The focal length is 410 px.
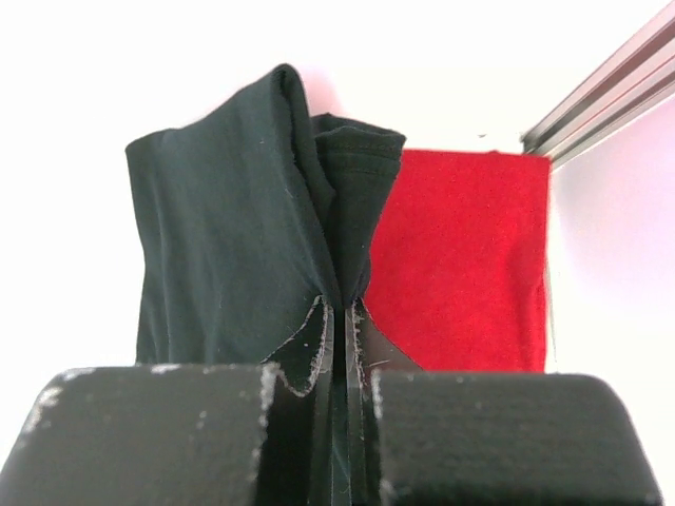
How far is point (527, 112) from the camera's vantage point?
309 millimetres

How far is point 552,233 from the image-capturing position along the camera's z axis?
349 mm

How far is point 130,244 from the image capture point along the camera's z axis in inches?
14.00

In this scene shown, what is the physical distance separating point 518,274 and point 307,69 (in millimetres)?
219

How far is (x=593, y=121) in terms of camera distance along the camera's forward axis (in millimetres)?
276

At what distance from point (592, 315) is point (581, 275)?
3.1 cm

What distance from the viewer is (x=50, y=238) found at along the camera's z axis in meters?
0.355

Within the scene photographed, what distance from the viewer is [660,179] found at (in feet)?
0.776

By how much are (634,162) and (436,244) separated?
0.141 m

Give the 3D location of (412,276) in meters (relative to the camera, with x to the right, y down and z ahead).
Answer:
(0.059, 0.020, 0.327)

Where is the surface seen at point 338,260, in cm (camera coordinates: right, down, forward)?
(0.0, 0.3, 15.2)

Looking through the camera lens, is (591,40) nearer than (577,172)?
Yes

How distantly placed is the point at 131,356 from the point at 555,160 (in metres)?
0.385

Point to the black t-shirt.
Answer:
(243,242)

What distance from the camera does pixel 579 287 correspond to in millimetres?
315

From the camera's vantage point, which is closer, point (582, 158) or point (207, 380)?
point (207, 380)

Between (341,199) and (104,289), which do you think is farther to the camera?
(104,289)

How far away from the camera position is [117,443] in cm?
3.4

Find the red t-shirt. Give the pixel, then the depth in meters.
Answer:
(459, 264), 0.328 meters
